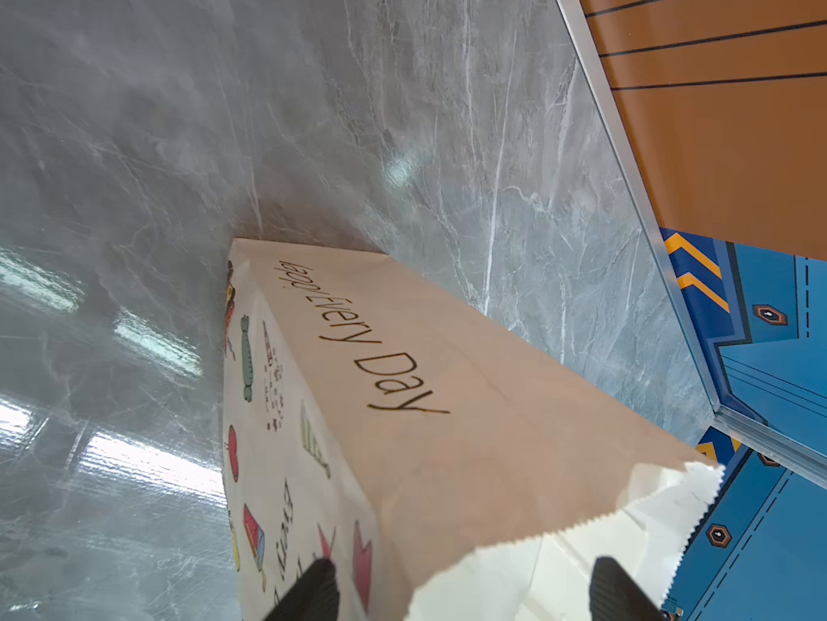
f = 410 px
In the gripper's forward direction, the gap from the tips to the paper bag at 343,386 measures 0.05 meters.
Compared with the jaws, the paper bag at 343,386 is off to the left.
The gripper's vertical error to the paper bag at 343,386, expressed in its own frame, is 0.02 meters up.
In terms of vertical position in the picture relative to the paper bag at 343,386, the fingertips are further down.
